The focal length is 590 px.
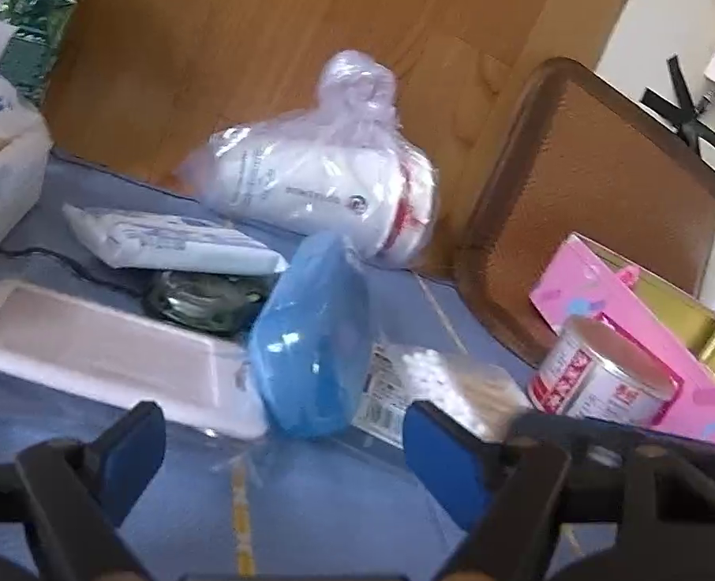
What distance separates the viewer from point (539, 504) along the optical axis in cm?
7.9

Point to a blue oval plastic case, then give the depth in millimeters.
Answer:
(312, 338), 205 millimeters

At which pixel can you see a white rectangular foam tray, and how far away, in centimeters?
(106, 354), 19.1 centimeters

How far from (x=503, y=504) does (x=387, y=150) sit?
14.21 inches

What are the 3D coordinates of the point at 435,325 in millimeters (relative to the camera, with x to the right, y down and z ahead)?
(52, 23, 389)

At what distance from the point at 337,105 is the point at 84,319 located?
0.851 feet

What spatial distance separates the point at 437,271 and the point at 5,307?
380mm

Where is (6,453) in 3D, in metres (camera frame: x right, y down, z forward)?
(-0.102, 0.049, 0.147)

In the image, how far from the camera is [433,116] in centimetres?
50.2

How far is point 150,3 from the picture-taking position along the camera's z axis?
39.0 cm

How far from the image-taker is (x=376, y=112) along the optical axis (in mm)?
412

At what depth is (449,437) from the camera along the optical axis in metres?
0.117

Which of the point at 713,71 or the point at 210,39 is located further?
the point at 713,71

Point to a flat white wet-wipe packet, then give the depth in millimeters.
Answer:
(170, 243), 258 millimeters

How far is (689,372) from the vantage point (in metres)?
0.332

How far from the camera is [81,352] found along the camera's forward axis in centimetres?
18.4

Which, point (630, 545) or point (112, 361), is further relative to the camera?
point (112, 361)

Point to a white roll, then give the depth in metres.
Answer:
[320, 176], 0.395 metres

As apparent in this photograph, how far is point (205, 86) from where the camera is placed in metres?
0.435

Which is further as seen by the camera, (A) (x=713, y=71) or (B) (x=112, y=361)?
(A) (x=713, y=71)

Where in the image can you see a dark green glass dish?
[205, 302]
